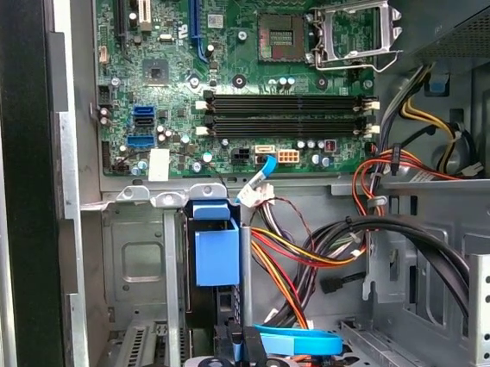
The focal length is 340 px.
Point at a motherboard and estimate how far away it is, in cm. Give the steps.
Pixel: (209, 81)
Edges: (97, 88), (373, 88)
Size in the image = 373 - 97 = 276 px
Real size ≈ 24.1 cm
Depth = focal length × real size / size in the image = 340 × 24.1 / 276 = 29.7 cm
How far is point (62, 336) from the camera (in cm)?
14.0
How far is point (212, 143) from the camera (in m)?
0.293
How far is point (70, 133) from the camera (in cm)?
14.0
